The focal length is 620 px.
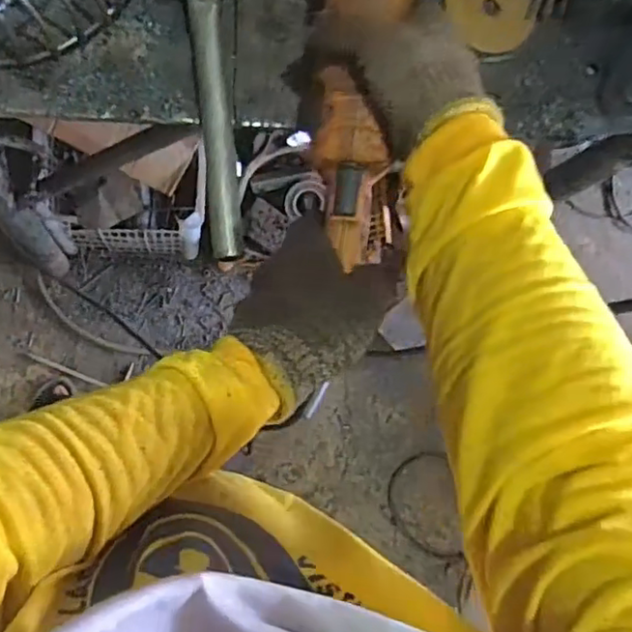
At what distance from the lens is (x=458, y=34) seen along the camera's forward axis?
53.4cm

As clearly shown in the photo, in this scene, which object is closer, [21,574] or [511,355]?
[21,574]

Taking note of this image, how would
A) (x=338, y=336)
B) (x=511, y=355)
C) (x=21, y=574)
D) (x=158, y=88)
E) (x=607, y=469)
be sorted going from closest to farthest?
(x=21, y=574) < (x=607, y=469) < (x=511, y=355) < (x=338, y=336) < (x=158, y=88)

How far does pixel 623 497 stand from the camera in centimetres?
29.0

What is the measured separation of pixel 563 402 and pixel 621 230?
4.649 ft

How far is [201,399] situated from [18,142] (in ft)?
1.898

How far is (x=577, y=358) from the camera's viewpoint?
32.9cm

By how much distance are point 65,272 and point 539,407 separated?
1.153 metres

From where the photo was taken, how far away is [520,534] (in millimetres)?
301

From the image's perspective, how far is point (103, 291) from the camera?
1298mm

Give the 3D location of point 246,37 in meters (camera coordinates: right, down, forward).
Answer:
(-0.060, -0.223, 0.490)

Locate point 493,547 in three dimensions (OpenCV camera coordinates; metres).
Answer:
(0.081, 0.111, 0.312)

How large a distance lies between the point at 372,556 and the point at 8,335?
111.6 cm

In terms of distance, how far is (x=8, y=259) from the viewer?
1.276 meters

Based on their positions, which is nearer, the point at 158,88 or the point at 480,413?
the point at 480,413

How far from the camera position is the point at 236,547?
1.108ft

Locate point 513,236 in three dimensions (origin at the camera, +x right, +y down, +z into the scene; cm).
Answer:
(10.4, -4.4, 36.1)

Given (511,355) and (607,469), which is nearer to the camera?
(607,469)

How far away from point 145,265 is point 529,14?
0.947 m

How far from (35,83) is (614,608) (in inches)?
18.64

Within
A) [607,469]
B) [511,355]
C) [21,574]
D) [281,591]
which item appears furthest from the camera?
[511,355]

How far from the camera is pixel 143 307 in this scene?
1321mm

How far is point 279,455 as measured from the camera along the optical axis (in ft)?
4.361
